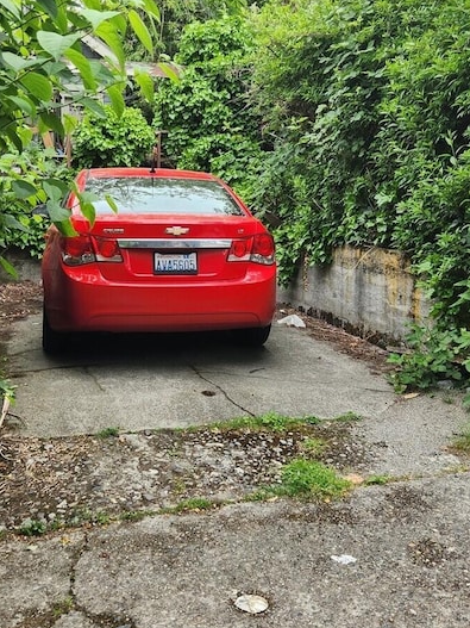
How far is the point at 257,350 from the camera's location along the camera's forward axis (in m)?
4.92

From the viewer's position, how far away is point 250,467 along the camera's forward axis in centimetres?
289

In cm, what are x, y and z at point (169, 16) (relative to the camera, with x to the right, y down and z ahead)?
(-180, -823, 1665)

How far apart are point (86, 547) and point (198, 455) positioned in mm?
866

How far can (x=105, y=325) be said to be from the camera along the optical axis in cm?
409

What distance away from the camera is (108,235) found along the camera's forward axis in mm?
3983

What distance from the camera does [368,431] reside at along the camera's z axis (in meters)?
3.37

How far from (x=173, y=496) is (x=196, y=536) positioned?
314mm

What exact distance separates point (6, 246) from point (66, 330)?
445 centimetres

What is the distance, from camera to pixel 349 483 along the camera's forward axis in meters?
2.78

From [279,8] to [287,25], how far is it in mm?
755

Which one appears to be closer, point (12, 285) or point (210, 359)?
point (210, 359)

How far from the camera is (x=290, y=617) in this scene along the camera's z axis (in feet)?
6.24

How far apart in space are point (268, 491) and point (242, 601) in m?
0.73

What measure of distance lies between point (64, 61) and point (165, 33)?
1583cm

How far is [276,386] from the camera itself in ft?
13.2

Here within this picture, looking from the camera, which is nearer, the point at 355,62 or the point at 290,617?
the point at 290,617

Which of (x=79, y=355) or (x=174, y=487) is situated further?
(x=79, y=355)

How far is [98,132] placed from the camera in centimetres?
887

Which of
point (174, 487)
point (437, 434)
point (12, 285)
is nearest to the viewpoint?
point (174, 487)

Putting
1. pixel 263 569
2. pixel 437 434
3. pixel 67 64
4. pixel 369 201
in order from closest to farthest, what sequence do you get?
pixel 67 64 → pixel 263 569 → pixel 437 434 → pixel 369 201

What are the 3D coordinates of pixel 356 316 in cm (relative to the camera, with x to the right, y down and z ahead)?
(103, 1, 547)

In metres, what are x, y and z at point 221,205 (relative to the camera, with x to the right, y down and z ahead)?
(-0.10, -0.81, 4.63)
